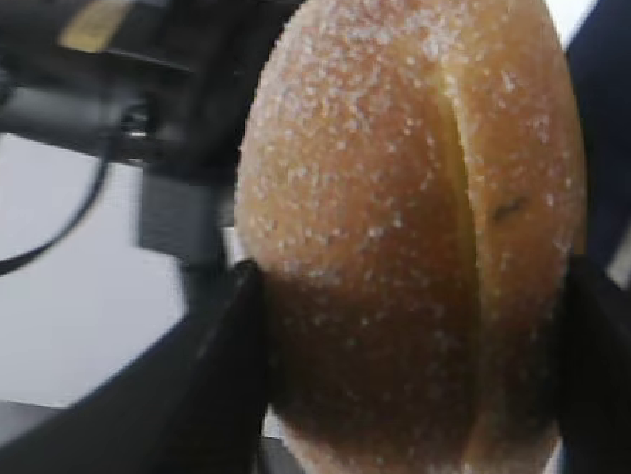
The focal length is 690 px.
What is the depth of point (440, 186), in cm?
9.7
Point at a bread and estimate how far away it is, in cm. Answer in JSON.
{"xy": [410, 196], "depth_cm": 9.7}
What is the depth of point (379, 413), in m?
0.105
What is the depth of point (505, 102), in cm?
9.9
